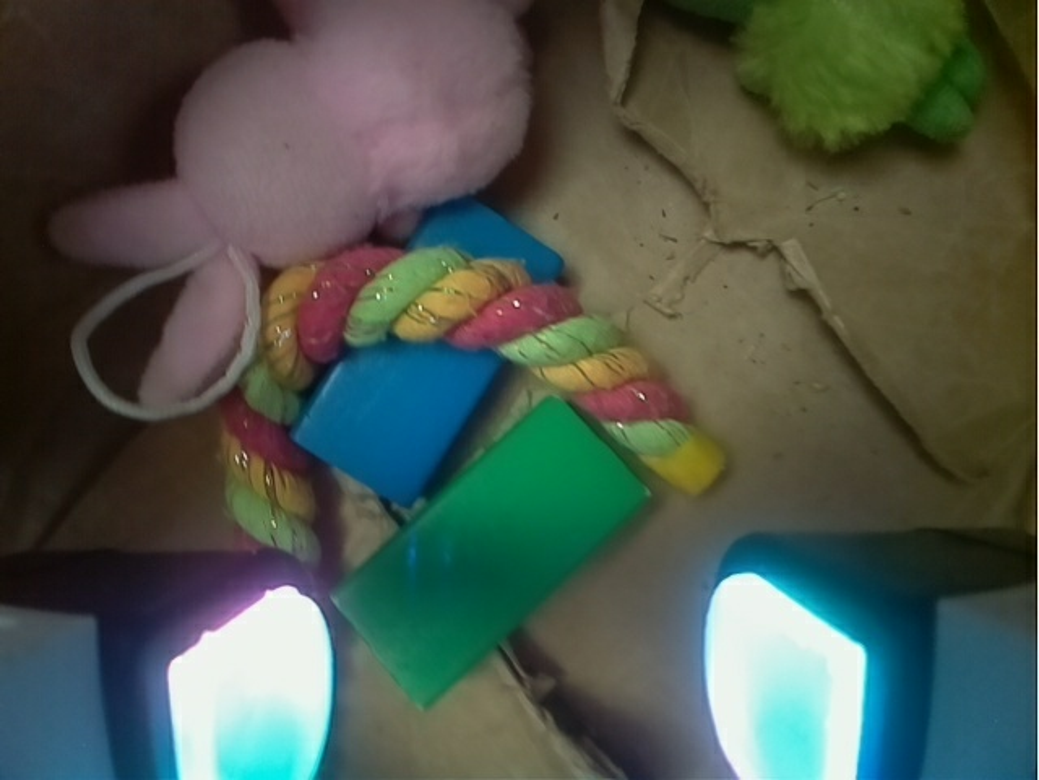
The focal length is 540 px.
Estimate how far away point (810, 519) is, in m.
0.131
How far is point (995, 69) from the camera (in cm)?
11.5
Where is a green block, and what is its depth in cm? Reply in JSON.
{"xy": [495, 550], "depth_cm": 11.4}
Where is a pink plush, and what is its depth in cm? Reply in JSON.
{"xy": [351, 122], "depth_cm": 9.4}
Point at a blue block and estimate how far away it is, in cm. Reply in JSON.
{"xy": [398, 415], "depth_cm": 11.8}
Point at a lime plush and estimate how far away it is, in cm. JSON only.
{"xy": [846, 57], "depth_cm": 9.7}
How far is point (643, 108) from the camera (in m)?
0.128
